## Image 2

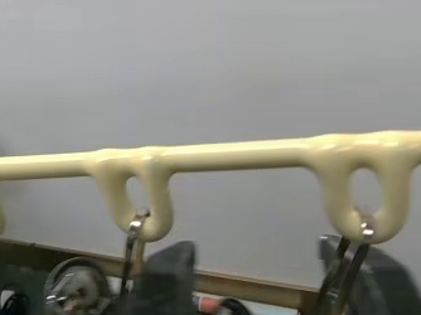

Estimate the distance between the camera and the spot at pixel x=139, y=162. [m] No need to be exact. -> 0.10
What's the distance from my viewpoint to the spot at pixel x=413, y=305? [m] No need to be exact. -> 0.07
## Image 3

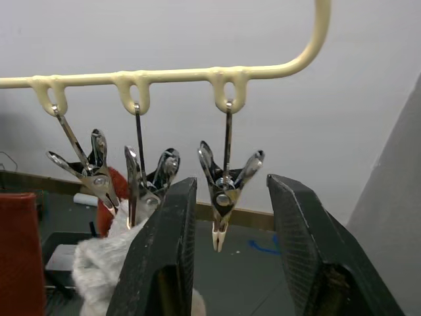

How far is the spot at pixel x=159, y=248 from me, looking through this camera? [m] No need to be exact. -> 0.06
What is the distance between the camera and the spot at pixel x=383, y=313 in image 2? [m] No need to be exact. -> 0.07
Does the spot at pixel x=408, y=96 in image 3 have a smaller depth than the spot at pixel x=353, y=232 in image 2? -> No.
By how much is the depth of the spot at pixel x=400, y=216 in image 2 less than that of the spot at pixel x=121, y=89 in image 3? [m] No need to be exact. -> 0.07
